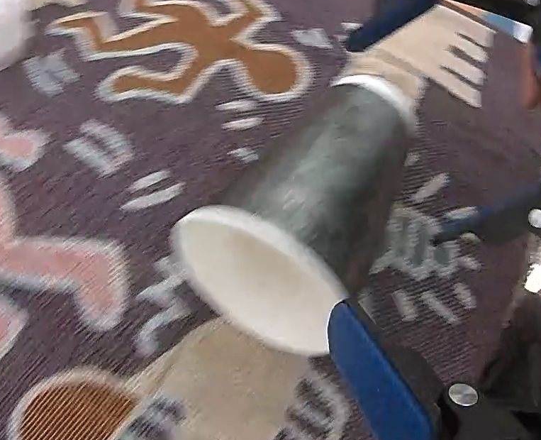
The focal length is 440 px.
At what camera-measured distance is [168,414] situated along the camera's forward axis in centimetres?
19.1

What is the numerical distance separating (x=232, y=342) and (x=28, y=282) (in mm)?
113

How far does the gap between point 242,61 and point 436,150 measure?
0.511 ft

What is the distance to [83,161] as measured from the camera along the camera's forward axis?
0.803 feet

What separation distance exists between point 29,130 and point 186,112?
105mm

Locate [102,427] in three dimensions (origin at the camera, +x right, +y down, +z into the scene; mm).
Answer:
(-74, 102, 182)

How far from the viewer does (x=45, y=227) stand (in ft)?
0.72

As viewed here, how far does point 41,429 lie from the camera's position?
174 millimetres

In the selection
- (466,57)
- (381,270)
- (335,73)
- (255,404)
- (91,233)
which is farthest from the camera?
(466,57)

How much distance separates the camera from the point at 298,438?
7.82 inches

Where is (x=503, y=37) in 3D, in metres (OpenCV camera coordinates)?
(0.263, -0.179, 0.390)

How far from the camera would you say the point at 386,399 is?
9.1 cm

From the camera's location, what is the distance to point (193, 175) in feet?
0.83

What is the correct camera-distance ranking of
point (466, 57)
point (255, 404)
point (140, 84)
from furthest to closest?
point (466, 57), point (140, 84), point (255, 404)

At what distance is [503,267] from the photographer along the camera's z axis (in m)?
0.27

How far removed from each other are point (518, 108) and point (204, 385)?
0.34 m

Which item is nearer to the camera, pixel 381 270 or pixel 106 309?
pixel 106 309

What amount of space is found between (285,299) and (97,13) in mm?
277

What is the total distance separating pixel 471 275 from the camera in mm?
260

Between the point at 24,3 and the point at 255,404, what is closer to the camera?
the point at 255,404

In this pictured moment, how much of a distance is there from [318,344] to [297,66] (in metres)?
0.21

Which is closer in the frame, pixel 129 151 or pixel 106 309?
pixel 106 309

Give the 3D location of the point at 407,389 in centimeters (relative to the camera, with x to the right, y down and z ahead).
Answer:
(3.1, 3.5, 8.4)
